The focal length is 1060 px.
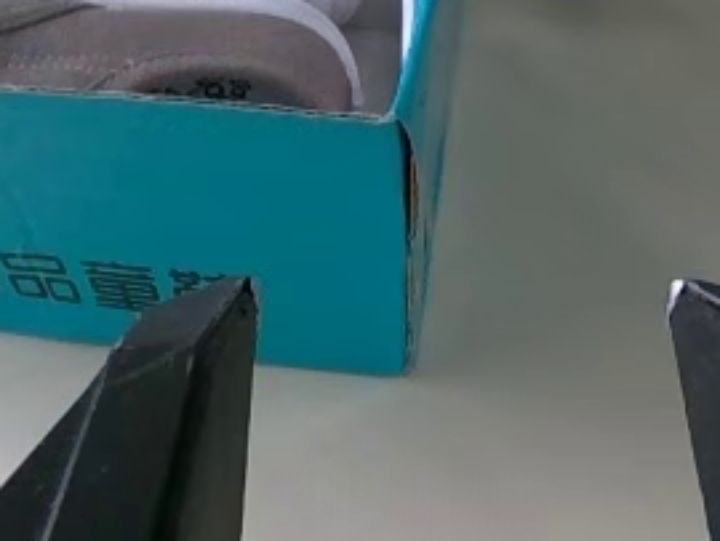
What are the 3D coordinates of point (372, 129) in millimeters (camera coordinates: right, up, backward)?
(2, 24, -175)

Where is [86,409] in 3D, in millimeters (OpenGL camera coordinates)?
(-19, -10, -74)

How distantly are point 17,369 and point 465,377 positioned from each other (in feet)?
0.336

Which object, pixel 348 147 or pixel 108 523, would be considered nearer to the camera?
pixel 108 523

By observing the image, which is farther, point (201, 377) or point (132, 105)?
point (132, 105)

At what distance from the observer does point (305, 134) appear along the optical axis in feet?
0.584

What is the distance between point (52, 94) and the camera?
0.589ft

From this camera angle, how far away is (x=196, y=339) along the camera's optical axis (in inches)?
3.16

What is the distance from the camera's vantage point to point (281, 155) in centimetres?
18.3

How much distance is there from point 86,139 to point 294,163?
0.123 feet

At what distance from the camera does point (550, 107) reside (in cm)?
28.5

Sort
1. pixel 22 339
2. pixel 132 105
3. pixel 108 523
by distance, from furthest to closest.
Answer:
pixel 22 339
pixel 132 105
pixel 108 523

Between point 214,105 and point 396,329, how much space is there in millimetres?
67

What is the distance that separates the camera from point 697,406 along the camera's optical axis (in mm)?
96

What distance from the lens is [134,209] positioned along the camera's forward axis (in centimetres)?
20.0

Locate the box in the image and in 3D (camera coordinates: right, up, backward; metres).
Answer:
(36, 249), at (-0.067, 0.004, -0.217)

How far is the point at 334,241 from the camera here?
0.651 ft
